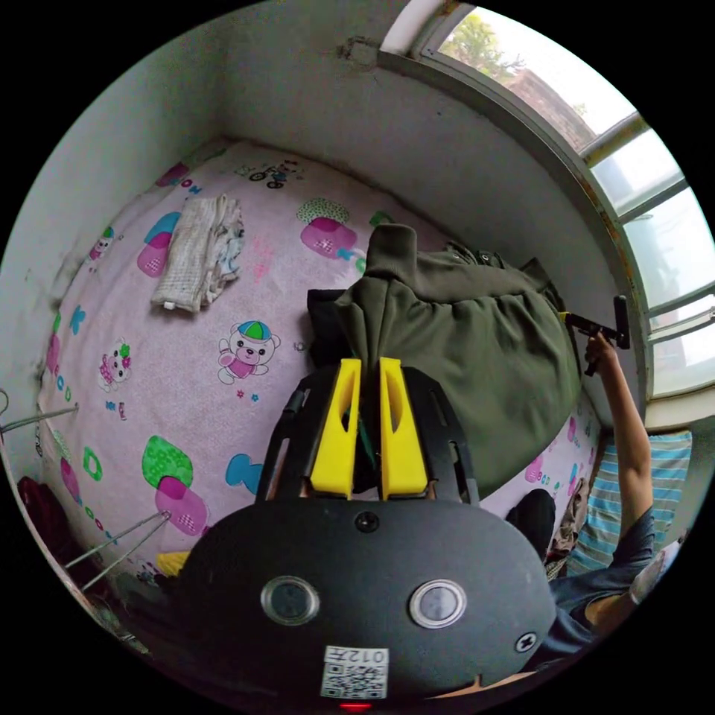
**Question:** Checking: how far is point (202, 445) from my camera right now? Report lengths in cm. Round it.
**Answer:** 32 cm or so.

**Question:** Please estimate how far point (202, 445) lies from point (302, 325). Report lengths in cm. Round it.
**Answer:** ~32 cm

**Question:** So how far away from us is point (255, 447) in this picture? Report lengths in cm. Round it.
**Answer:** I'd say 35 cm.

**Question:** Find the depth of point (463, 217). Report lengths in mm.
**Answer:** It's roughly 516 mm from the lens.

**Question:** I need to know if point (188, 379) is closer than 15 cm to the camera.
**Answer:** Nope

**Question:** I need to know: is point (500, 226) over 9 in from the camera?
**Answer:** Yep

